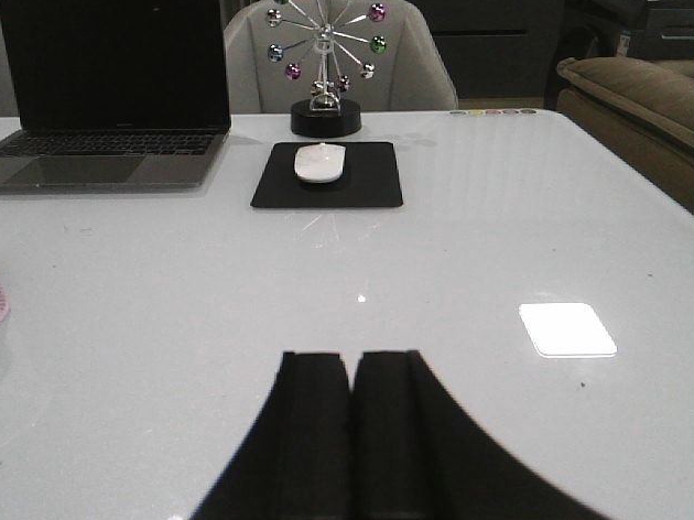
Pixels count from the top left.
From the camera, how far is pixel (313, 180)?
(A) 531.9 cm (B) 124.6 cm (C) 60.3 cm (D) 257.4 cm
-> C
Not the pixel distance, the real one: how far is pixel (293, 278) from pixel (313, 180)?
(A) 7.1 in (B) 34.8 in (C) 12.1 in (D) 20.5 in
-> A
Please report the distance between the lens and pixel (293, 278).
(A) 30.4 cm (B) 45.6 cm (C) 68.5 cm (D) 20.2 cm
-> B
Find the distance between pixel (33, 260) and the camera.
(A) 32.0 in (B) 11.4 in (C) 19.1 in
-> C
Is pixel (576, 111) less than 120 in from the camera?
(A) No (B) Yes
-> B
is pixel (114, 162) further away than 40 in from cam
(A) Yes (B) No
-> B
